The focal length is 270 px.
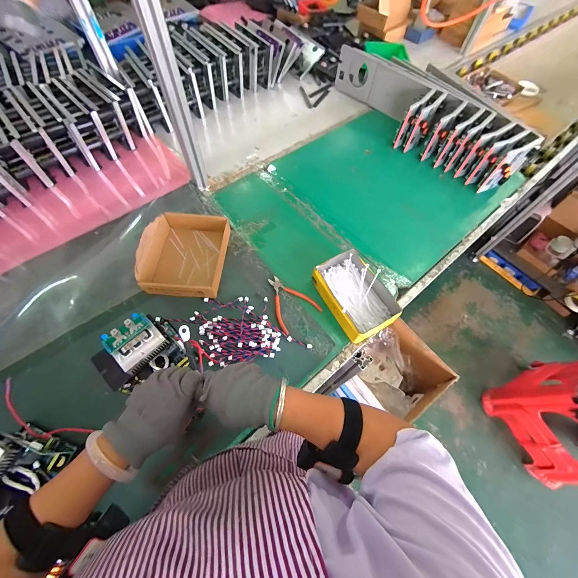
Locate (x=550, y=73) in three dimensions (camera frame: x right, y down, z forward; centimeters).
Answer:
(139.2, -114.6, 145.7)

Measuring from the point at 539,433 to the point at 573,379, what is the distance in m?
0.246

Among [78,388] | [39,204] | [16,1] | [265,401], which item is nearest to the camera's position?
[265,401]

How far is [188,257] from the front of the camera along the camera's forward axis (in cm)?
71.2

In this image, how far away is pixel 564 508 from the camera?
1.131 metres

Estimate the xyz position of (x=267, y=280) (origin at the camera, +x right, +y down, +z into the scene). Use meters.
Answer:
(-0.055, -0.021, 0.698)

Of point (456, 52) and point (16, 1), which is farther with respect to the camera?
point (456, 52)

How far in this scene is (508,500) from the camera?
1.153m

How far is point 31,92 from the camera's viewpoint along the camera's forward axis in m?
0.799

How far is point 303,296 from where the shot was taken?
2.256 feet

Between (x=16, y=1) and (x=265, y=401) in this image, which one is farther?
(x=16, y=1)

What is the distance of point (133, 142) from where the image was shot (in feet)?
2.954

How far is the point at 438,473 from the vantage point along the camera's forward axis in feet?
0.828

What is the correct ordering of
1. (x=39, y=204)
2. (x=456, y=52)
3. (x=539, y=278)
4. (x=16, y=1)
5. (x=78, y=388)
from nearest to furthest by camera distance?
(x=78, y=388) < (x=39, y=204) < (x=16, y=1) < (x=456, y=52) < (x=539, y=278)

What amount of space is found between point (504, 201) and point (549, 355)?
1.254 metres

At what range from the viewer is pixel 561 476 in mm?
1079

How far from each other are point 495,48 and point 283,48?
3.930ft

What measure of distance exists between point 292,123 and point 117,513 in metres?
1.182

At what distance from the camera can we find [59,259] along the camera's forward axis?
0.722 metres

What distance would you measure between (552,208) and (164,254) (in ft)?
6.396

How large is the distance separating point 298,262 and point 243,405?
471 mm

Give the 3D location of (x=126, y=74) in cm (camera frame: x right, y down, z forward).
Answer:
(-52.4, -69.1, 88.3)

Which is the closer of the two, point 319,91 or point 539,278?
point 319,91
